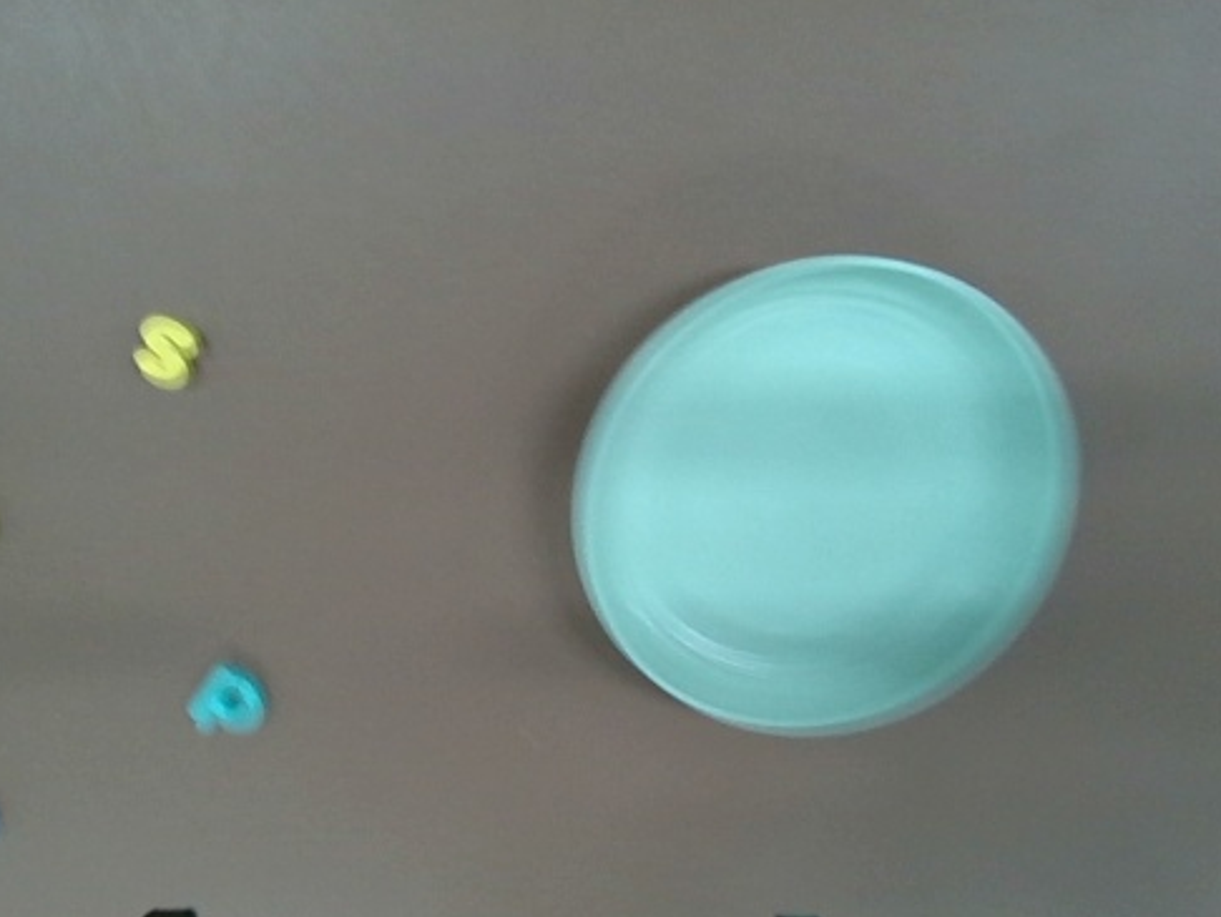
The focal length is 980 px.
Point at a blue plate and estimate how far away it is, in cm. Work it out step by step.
Position in the image: (830, 473)
Opposite edges: (576, 494), (1074, 494)
Apparent span = 1074 - 576 = 498 px
Actual span ≈ 20.1 cm
Distance = focal length · actual span / apparent span = 980 · 20.1 / 498 = 39.6 cm
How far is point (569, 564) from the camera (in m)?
0.423
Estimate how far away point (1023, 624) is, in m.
0.436
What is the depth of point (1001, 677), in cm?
44.8
